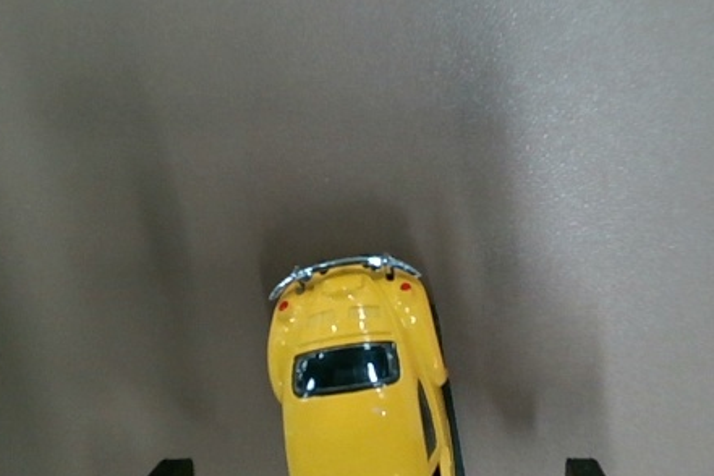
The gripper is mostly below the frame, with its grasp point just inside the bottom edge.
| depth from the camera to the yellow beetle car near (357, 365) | 6 in |
